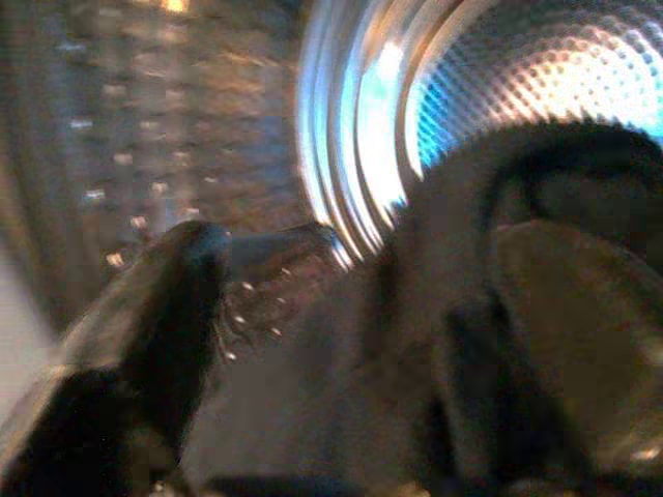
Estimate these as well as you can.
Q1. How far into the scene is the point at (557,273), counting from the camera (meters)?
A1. ~0.079 meters.

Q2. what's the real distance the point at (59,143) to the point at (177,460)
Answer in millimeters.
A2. ~351 millimeters.

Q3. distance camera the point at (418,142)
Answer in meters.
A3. ~0.527 meters.

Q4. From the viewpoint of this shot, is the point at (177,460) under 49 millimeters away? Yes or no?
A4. No.

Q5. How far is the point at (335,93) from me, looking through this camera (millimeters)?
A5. ~523 millimeters.

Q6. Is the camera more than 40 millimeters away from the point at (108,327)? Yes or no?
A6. Yes.

